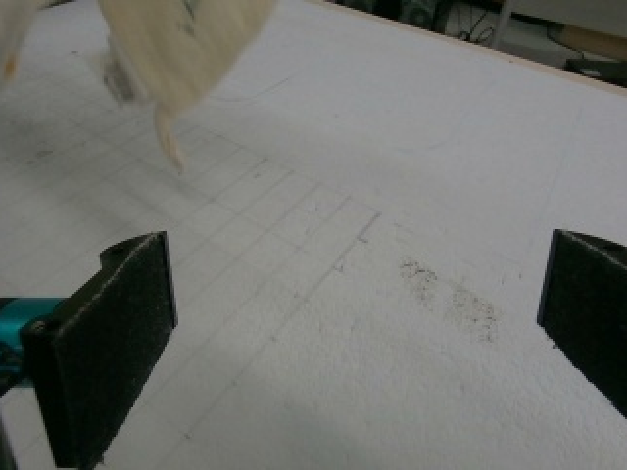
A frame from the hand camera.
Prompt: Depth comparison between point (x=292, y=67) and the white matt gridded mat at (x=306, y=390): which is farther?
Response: Looks like point (x=292, y=67).

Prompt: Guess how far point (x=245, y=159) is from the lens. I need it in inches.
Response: I'd estimate 10.2 inches.

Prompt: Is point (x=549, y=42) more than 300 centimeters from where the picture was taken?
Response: No

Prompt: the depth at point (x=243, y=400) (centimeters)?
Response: Approximately 15.6 centimeters.

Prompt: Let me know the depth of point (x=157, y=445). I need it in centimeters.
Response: Depth: 14.3 centimeters.

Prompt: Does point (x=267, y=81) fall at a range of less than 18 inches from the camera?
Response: Yes

